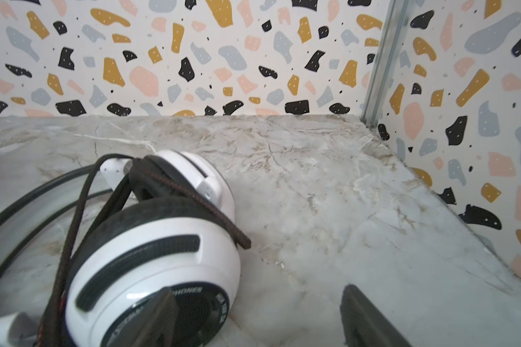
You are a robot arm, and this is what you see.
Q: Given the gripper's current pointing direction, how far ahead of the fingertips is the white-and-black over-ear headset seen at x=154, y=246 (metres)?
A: ~0.027 m
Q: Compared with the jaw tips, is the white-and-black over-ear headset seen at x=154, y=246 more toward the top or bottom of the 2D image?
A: top
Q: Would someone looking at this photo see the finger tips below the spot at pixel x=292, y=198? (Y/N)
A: Y
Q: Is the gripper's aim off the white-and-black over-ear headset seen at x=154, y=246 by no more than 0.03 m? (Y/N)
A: N
